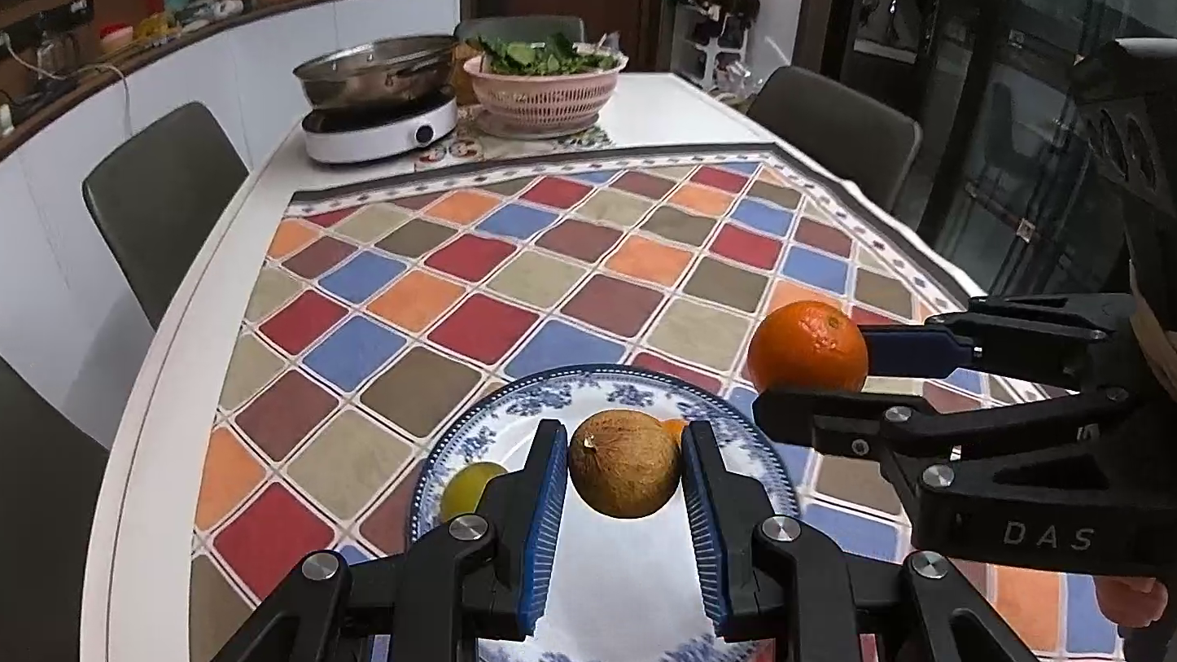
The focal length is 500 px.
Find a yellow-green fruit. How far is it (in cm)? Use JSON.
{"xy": [467, 486], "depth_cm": 22.4}
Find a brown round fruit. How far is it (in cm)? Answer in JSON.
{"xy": [623, 466], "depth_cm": 10.7}
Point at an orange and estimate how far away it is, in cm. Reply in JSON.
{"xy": [807, 346], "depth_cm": 14.1}
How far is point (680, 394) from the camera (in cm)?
32.5
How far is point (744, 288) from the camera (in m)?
0.44
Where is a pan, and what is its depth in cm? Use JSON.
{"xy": [382, 93], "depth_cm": 57.1}
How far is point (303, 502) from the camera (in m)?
0.24
